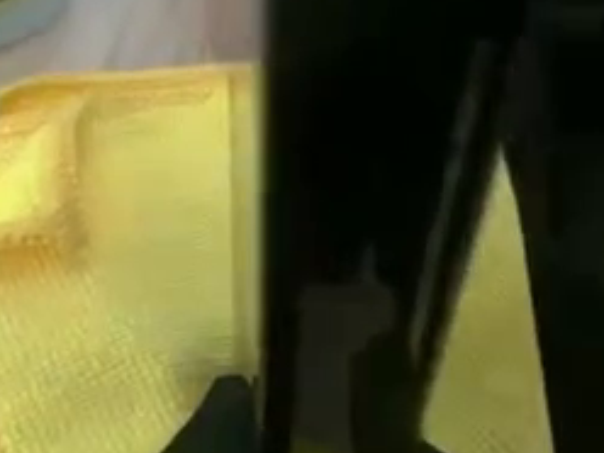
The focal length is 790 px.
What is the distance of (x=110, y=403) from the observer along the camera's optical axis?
171 millimetres

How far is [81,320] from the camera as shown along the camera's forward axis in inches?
7.28

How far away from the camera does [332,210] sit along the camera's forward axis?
0.06 m

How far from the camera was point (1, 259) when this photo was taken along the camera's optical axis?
7.55 inches

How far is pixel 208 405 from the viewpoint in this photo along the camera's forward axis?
9.3cm

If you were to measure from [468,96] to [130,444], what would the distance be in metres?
0.14

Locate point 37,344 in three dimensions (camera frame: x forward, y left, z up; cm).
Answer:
(17.9, 6.3, -2.8)

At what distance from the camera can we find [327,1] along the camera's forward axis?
47 millimetres

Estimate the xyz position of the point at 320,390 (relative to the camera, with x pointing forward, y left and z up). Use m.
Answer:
(0.065, -0.001, -0.014)

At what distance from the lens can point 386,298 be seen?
0.196 feet

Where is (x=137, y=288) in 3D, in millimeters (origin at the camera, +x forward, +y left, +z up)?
(191, 41, -15)

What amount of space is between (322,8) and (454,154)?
0.044ft

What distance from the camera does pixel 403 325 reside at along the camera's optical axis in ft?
0.20

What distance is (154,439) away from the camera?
166mm

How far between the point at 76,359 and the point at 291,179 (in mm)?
139
